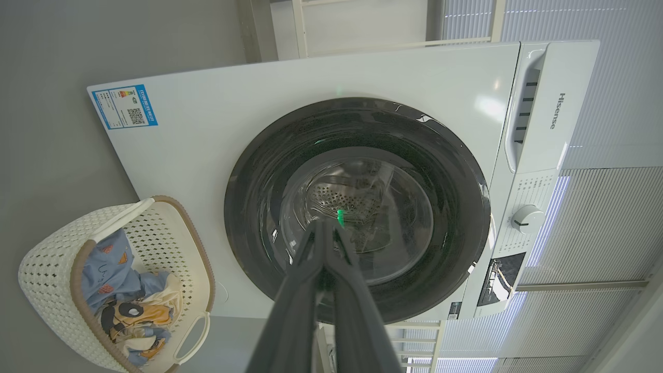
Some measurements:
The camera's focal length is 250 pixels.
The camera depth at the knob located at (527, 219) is 0.432m.
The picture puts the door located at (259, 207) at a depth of 0.436m.
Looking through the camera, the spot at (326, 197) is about 0.493m away.
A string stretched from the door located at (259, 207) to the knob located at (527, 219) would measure 0.460m.
